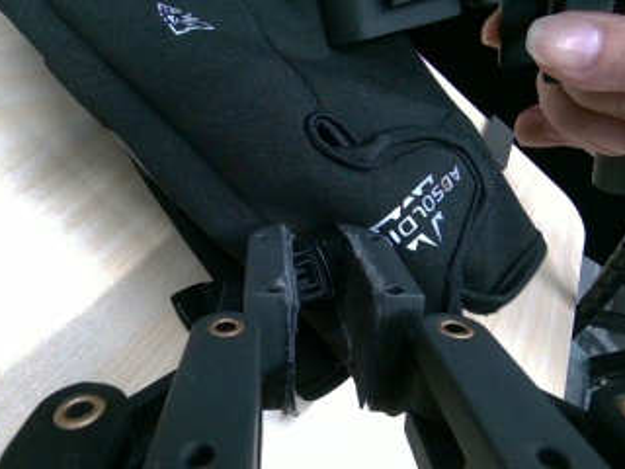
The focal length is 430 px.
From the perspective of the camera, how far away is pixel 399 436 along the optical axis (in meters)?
0.152

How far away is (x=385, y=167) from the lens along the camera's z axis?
0.108 m

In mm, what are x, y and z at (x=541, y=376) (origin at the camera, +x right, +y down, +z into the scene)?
(106, 66, 204)

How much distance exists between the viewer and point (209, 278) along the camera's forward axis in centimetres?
13.7

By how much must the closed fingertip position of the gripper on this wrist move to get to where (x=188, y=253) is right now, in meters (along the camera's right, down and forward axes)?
(-0.042, -0.001, 0.027)

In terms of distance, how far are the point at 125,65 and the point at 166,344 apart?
0.079m

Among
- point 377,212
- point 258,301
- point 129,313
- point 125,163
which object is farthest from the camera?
point 125,163

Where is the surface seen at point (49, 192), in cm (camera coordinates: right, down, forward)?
(-8.3, -1.3, 12.7)

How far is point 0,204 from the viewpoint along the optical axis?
0.118m

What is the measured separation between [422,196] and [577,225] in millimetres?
223

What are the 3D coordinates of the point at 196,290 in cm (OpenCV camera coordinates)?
(-3.6, 1.7, 13.0)

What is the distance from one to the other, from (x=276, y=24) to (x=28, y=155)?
88 mm

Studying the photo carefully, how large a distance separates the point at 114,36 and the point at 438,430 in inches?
3.87

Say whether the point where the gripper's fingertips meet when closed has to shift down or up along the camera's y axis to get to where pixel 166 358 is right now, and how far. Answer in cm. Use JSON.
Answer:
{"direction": "down", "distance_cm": 3.0}

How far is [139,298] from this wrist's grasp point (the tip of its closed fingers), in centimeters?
5.7

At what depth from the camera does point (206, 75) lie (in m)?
0.089

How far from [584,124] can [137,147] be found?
180 mm

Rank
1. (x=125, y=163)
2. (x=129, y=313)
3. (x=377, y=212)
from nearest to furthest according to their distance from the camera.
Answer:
(x=377, y=212) → (x=129, y=313) → (x=125, y=163)

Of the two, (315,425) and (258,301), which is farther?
(315,425)

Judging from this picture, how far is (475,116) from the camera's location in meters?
0.281

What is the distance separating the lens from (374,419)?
15.0 centimetres

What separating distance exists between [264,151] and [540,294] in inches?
7.71

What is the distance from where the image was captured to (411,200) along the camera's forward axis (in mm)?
111

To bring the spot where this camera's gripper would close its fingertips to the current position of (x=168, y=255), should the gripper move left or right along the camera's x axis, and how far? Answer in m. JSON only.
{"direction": "left", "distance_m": 0.048}

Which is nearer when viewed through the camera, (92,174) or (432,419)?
(432,419)

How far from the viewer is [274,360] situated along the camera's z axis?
0.076 m

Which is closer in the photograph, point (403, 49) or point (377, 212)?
point (377, 212)
